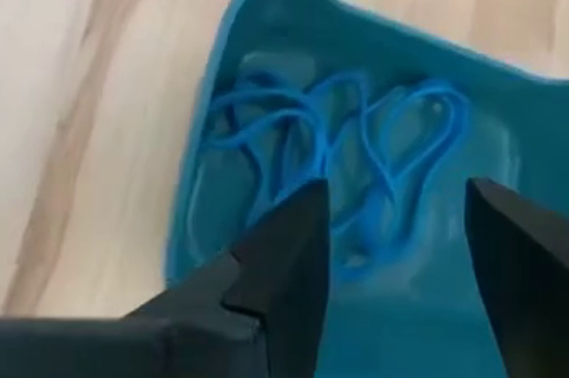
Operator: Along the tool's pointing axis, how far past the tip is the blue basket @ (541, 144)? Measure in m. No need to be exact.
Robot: 0.10 m
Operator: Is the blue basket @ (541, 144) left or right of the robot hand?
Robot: Right
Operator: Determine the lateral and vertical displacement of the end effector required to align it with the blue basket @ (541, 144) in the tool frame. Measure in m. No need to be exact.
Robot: Right by 0.07 m and down by 0.03 m
